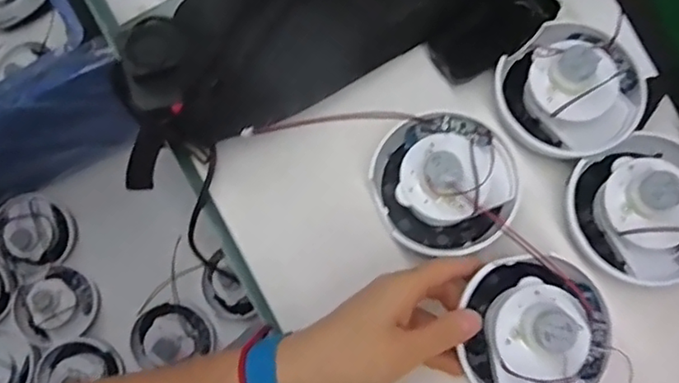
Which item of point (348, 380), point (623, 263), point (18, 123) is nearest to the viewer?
point (348, 380)

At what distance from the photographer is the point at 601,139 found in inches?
17.31

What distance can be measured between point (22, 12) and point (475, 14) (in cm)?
72.8

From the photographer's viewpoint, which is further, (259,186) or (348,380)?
(259,186)

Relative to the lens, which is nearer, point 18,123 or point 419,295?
point 419,295

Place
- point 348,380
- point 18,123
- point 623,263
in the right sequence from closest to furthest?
point 348,380
point 623,263
point 18,123

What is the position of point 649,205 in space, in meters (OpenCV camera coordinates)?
(0.207, 0.009, 0.389)

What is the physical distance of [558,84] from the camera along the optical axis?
429mm

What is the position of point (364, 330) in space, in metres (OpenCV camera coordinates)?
(0.016, 0.088, 0.379)

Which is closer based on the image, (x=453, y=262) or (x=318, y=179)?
(x=453, y=262)

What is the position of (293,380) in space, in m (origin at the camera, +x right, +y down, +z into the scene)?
(-0.028, 0.118, 0.375)

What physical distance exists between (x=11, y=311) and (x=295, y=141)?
605 millimetres

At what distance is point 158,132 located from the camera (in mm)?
490

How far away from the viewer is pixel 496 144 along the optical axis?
444 millimetres

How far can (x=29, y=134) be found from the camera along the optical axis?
743mm

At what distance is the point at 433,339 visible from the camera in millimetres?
381

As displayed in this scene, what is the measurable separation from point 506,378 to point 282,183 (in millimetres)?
222

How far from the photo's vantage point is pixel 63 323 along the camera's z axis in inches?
32.82

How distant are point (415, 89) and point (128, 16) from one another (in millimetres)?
266

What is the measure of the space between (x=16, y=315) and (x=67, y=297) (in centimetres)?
8.1

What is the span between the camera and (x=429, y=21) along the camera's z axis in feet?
1.593

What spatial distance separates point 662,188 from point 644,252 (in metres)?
0.059

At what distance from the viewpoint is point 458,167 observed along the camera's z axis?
0.400m
